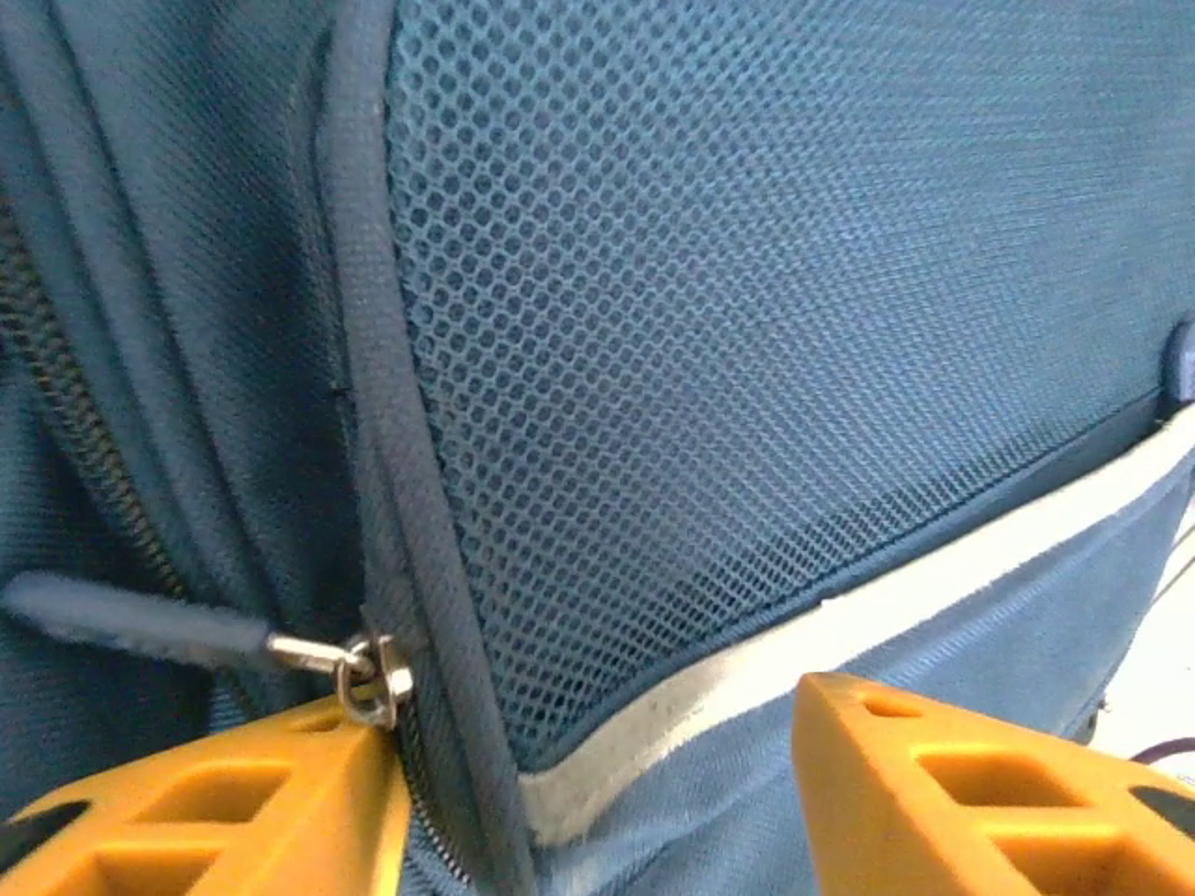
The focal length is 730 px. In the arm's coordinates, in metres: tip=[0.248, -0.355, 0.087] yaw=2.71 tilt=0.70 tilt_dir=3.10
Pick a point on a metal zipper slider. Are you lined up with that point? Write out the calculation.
Metal zipper slider: at (374, 676)
Where the gripper would land if lowered vertically: (596, 708)
Offset right in the picture ≈ -0.028 m
Offset up in the picture ≈ 0.013 m
Picture right, in the arm's axes = (cos(yaw), sin(yaw)) = (cos(2.71), sin(2.71)) = (-0.908, 0.418)
Picture up, in the arm's axes = (-sin(yaw), cos(yaw)) = (-0.418, -0.908)
Move = offset right × picture right + offset up × picture up = -0.028 × (-0.908, 0.418) + 0.013 × (-0.418, -0.908) = (0.020, -0.024) m
Target = tip + move = (0.248, -0.355) + (0.020, -0.024) = (0.268, -0.379) m
Distance to move = √(0.020² + (-0.024)²) = 0.031 m
Lined up (within 0.02 m)? 0.031 ≥ 0.02, so no
